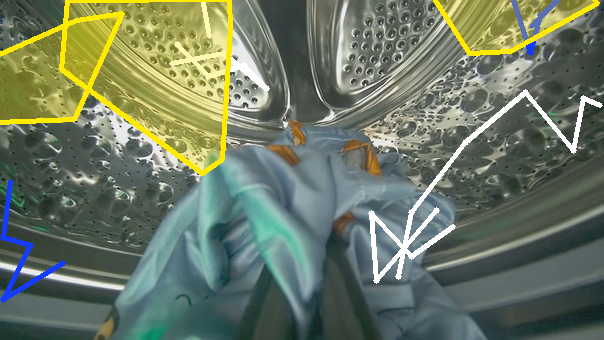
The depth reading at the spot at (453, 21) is 24.9 cm.
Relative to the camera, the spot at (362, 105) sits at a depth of 32.4 cm.
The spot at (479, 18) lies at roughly 23.2 cm from the camera.
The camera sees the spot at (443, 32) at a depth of 25.8 cm.
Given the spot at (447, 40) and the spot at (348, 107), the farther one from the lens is the spot at (348, 107).
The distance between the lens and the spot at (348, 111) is 33.4 cm.
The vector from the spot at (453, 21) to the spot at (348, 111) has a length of 15.5 cm.
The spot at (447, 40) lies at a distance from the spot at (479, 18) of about 3.4 cm.
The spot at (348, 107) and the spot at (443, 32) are 13.7 cm apart.
